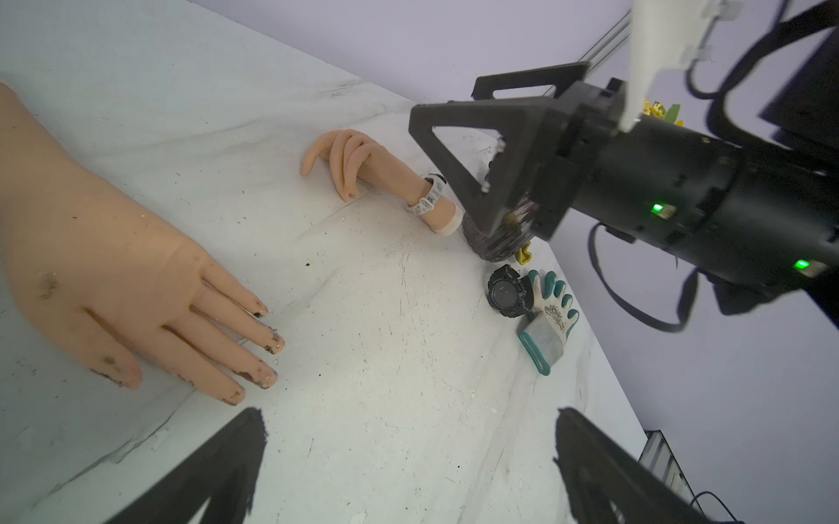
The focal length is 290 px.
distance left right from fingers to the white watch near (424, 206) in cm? right: 1.5
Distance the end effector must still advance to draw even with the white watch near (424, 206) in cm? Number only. 30.2
